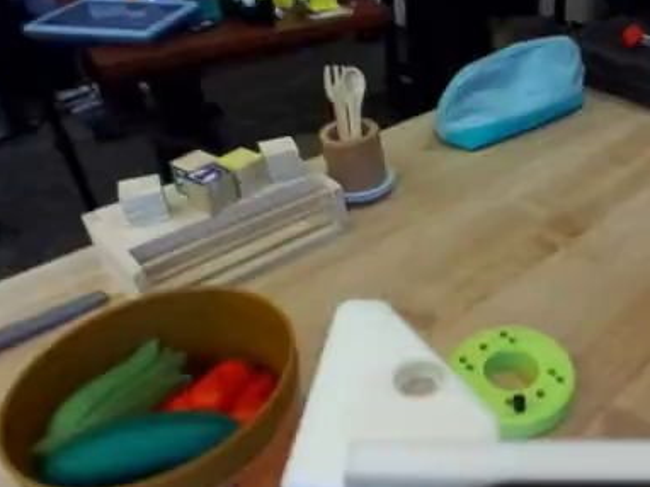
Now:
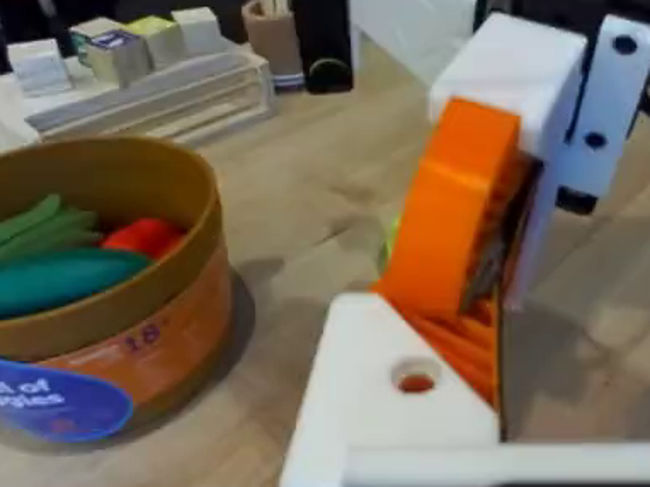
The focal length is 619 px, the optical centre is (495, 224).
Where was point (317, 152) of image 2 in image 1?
[384, 271]
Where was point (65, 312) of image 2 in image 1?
[162, 481]
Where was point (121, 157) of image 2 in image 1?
[212, 305]
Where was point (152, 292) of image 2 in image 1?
[236, 455]
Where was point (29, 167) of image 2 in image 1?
[135, 316]
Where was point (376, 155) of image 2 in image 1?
[439, 275]
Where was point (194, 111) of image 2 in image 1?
[275, 232]
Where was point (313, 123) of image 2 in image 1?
[381, 240]
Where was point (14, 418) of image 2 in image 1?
out of view
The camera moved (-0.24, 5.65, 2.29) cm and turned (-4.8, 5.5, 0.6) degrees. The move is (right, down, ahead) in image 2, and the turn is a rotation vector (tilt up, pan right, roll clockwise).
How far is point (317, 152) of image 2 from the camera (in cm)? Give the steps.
In image 1: (384, 271)
Lens distortion: small
Corrected for the turn = (384, 271) rotated by (4.8, -5.5, -0.6) degrees = (322, 221)
Shift in y = 221 - 152 = 69 px
Pixels from centre = 221 - 224 = -3 px
Depth = (focal length * move down - pixels from centre * move ahead) / shift = (619 * 5.65 - (-3) * 2.29) / 69 = (3497.35 - (-6.87)) / 69 = 3504.22 / 69 = 50.8 cm
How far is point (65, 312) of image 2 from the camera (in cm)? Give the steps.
In image 1: (162, 481)
Lens distortion: small
Corrected for the turn = (162, 481) rotated by (4.8, -5.5, -0.6) degrees = (96, 439)
Shift in y = 439 - 312 = 127 px
Pixels from centre = 439 - 224 = 215 px
Depth = (focal length * move down - pixels from centre * move ahead) / shift = (619 * 5.65 - 215 * 2.29) / 127 = (3497.35 - 492.35) / 127 = 3005 / 127 = 23.7 cm
